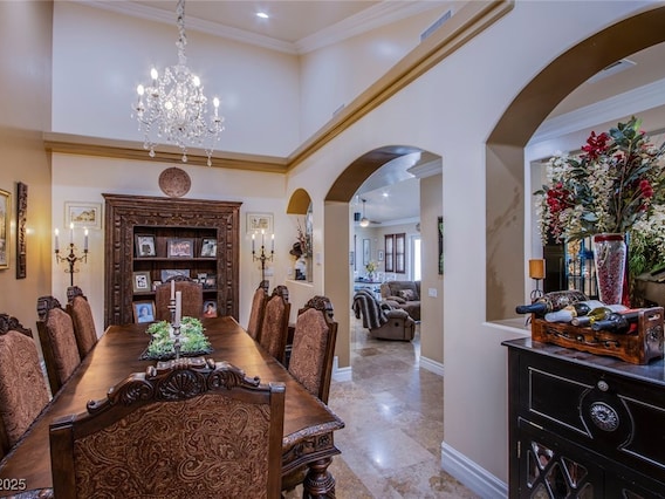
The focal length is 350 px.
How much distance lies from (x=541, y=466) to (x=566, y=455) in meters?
0.16

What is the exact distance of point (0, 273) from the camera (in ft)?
11.0

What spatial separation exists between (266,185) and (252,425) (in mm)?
5201

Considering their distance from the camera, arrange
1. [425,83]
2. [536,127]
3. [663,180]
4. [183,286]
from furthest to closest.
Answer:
[183,286], [425,83], [536,127], [663,180]

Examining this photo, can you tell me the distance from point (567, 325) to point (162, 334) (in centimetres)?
253

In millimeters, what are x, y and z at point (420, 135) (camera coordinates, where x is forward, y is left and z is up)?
(2716, -680, 877)

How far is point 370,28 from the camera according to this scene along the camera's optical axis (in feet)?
13.8

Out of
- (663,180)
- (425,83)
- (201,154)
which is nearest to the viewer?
(663,180)

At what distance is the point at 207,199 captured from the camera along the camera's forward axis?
5.44 m

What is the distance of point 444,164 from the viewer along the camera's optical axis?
98.2 inches

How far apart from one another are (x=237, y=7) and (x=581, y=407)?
570 cm

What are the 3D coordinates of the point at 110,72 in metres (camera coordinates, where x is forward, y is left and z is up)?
(4.95, 3.09, 2.47)

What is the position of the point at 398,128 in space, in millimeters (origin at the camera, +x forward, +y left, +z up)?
(2977, -557, 1020)

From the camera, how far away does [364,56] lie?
14.0 feet

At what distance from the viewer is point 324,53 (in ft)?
17.0

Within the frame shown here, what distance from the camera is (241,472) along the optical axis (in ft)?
3.29

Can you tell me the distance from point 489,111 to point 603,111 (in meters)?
1.96

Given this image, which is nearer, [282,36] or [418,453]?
[418,453]

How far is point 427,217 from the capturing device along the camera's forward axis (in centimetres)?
493

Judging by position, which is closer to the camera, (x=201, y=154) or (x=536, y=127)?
(x=536, y=127)

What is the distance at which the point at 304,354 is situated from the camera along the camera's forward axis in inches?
85.8

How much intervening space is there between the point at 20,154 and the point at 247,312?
3.37 metres

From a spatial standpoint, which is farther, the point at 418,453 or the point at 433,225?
the point at 433,225
